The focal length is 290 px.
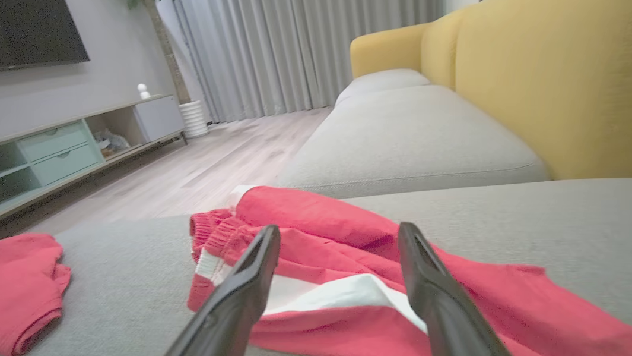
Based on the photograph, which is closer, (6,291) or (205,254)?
(205,254)

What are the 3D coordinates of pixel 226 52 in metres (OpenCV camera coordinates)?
(-1.051, -1.486, 3.715)

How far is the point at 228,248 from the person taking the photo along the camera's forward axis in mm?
214

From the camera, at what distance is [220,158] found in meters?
2.338

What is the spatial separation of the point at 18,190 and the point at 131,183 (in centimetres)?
60.8

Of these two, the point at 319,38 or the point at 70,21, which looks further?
the point at 319,38

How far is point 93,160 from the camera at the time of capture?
210.9 cm

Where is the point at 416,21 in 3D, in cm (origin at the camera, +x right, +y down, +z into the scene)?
(106.2, -164.9, 318.9)

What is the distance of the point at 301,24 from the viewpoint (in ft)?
11.286

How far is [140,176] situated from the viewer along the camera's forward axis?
2298mm

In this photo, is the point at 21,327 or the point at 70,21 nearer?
the point at 21,327

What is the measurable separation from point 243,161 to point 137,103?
1139 millimetres

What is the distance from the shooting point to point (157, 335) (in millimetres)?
232

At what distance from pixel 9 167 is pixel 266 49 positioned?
8.645 feet

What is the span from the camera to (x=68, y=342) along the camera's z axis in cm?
24.7

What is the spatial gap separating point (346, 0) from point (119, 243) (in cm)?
350.0

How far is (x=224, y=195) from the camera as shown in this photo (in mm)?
1584

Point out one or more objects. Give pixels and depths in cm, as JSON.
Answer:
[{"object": "yellow backrest", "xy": [578, 73], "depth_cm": 46.6}]
